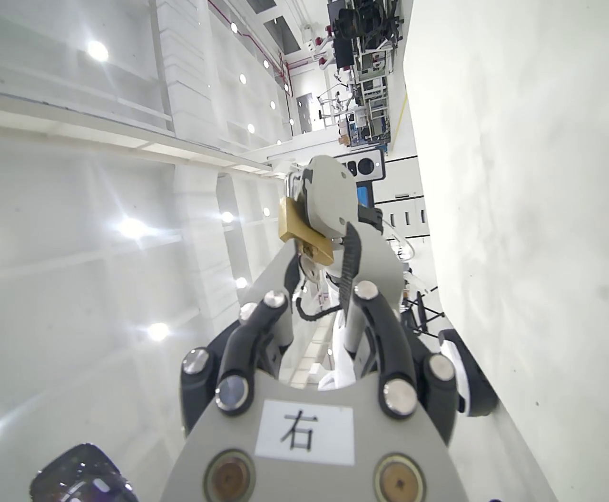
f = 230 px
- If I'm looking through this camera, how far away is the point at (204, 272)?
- ~154.9 inches
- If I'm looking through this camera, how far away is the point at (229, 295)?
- ~172.5 inches
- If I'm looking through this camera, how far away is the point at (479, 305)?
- ~12.3 inches
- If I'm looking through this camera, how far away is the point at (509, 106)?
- ~6.8 inches
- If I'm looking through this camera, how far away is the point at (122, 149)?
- ~112.6 inches
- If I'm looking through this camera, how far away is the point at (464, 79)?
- ~9.4 inches
